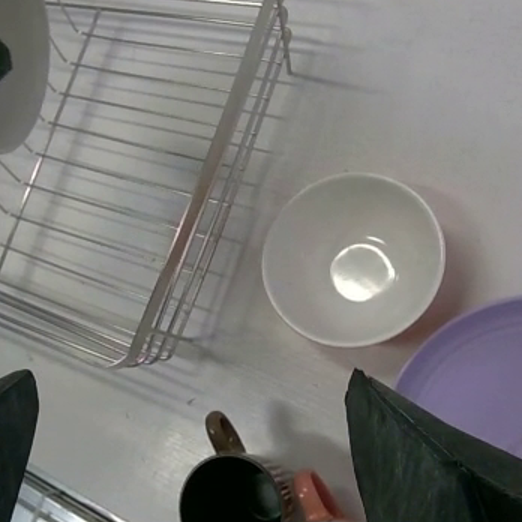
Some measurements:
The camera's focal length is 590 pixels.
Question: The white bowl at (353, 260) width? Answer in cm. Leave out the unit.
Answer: 11.7

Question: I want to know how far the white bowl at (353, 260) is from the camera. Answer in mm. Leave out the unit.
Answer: 436

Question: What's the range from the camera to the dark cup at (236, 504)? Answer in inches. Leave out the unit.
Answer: 16.1

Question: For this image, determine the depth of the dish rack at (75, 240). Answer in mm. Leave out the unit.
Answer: 541

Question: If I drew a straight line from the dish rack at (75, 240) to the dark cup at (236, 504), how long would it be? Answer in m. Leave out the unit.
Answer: 0.278

